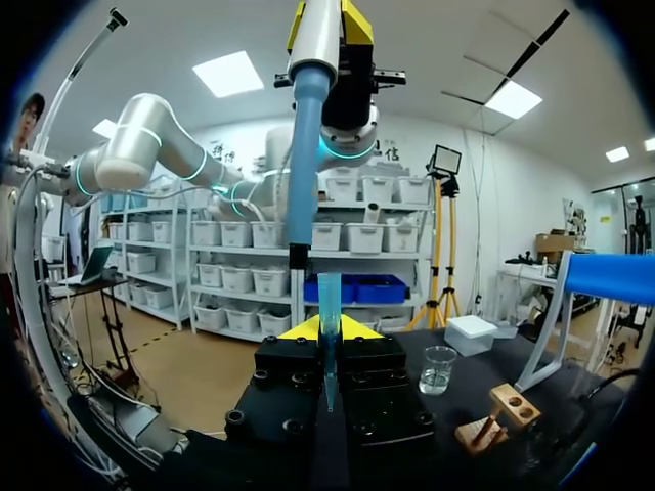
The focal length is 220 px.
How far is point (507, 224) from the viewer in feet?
7.15

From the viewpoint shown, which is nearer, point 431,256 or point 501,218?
point 431,256

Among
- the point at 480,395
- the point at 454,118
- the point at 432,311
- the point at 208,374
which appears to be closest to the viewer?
the point at 480,395

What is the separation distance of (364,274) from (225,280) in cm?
142.5

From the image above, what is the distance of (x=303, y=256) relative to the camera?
8.2 cm

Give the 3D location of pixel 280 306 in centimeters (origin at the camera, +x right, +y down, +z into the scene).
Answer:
(-52.5, 69.9, 211.6)

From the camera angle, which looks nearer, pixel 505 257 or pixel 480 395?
pixel 480 395

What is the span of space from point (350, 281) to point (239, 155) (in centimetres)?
198.7

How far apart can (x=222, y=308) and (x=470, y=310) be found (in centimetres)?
281.1

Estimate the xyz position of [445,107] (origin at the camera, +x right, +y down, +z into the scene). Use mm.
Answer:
(1344, -1544, 1945)

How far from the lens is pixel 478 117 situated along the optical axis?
1.93 metres

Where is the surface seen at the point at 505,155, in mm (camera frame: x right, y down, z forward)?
(2511, -1199, 2204)

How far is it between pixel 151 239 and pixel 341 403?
3.00 metres

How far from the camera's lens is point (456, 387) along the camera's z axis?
0.30 meters

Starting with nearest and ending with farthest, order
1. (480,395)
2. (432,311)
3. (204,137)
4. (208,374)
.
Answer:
1. (480,395)
2. (208,374)
3. (432,311)
4. (204,137)

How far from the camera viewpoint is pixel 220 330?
1811 mm

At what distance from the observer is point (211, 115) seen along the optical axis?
2.16m

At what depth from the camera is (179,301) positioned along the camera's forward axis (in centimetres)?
206.9

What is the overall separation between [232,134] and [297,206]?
9.793 ft

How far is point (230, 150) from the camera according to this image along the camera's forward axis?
239.1cm

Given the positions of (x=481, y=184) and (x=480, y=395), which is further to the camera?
(x=481, y=184)

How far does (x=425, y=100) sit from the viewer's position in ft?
6.25

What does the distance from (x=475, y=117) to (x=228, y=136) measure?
321.3 centimetres
